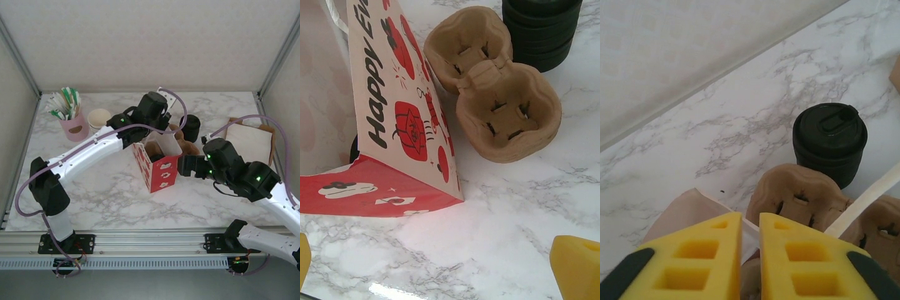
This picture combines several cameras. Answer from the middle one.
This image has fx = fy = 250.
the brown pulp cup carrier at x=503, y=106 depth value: 0.32 m
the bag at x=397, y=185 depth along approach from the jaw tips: 0.08 m
